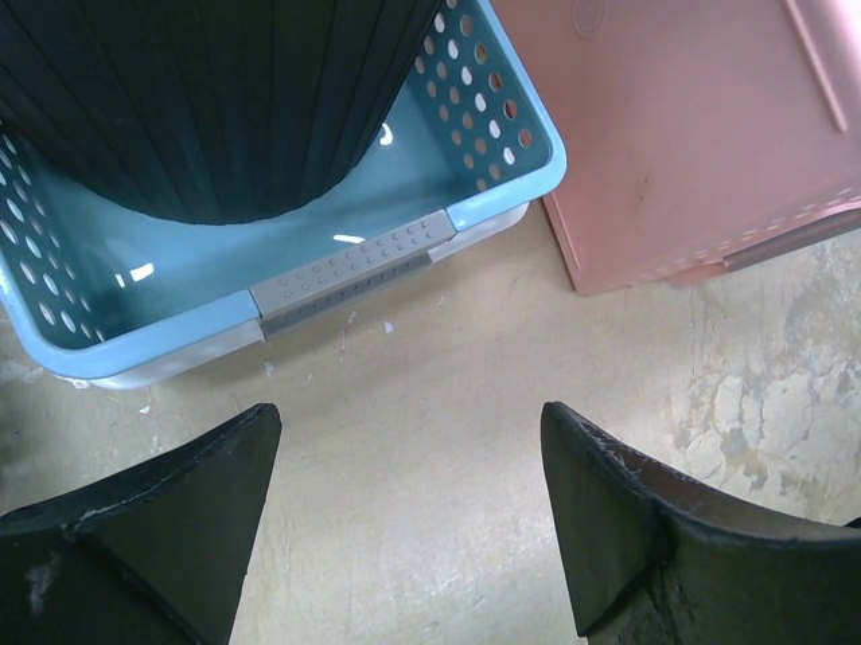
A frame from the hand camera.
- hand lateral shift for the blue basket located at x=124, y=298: left by 13.7 cm
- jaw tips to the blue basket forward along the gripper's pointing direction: 9.2 cm
